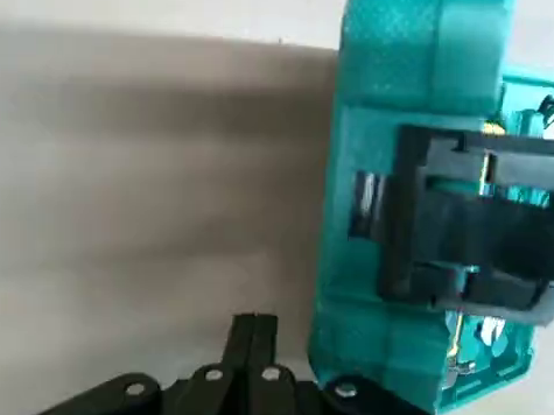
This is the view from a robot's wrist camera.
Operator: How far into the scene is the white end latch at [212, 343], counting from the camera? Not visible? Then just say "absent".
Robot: absent
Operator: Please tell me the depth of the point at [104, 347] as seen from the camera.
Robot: 30.2 cm
